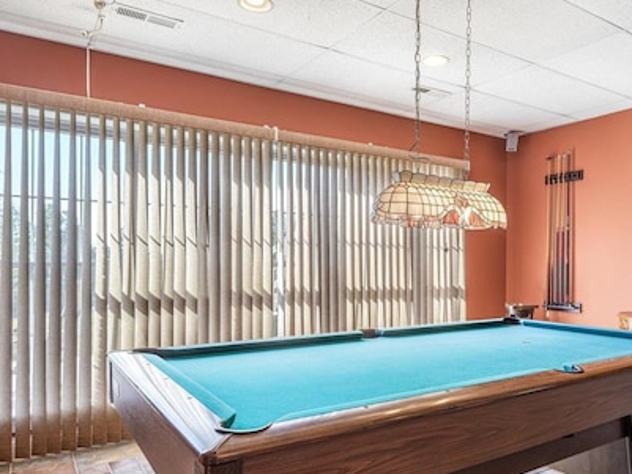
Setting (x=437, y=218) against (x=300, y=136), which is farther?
(x=300, y=136)

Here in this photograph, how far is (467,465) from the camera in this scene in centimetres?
142

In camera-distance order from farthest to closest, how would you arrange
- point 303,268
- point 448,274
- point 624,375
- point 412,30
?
point 448,274, point 303,268, point 412,30, point 624,375

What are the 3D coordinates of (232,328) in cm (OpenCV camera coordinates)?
(-58, 66, 375)

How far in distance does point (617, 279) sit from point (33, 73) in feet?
15.3

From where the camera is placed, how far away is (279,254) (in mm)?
4021

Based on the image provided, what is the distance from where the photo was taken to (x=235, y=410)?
4.84ft

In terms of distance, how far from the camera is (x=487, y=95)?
419 centimetres

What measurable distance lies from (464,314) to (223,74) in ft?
10.0

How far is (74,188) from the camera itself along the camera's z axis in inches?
134

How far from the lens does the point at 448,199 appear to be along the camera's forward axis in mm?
2458

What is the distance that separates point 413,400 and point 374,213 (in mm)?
1251

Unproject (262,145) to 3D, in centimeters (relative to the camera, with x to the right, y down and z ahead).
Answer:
(-38, -67, 400)

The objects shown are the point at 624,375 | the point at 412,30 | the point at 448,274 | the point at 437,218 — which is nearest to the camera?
the point at 624,375

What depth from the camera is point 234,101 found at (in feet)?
13.1

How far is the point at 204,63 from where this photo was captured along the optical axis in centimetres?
373

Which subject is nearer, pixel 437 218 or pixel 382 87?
pixel 437 218

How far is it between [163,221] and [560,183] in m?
3.68

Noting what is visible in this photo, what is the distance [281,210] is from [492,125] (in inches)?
96.5

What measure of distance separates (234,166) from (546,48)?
2.25 m

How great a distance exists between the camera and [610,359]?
191 centimetres

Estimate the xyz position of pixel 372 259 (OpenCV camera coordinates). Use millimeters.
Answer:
(498, 194, 4431)

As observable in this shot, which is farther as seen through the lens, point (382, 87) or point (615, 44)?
point (382, 87)
